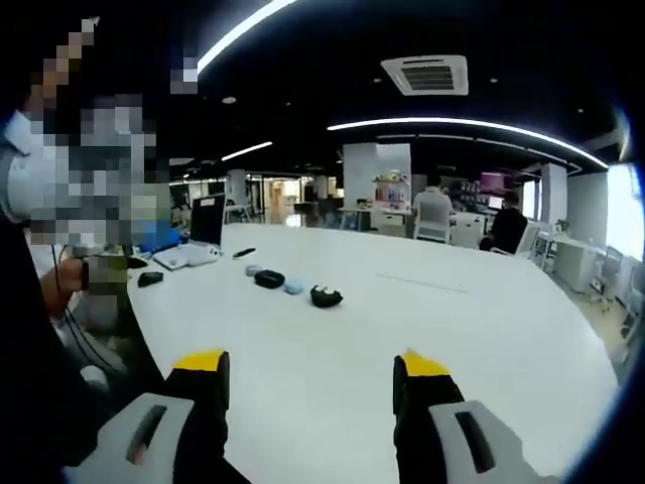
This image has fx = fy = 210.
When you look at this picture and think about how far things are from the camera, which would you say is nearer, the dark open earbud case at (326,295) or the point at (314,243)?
The dark open earbud case at (326,295).
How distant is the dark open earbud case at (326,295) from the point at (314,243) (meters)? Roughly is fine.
Roughly 0.58 m.
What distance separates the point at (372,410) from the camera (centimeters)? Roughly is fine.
Roughly 20 cm.
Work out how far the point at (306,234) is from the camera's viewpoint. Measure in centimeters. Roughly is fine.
Roughly 121 cm.
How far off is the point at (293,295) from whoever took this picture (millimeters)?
Roughly 499 mm.
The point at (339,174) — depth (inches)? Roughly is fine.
Roughly 217 in.
